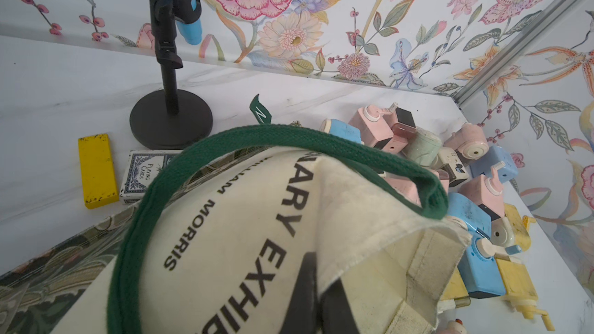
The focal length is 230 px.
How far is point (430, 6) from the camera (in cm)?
53.0
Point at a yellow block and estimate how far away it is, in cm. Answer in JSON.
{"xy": [97, 168], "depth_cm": 28.6}
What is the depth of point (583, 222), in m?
0.557
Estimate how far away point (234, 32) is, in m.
0.467
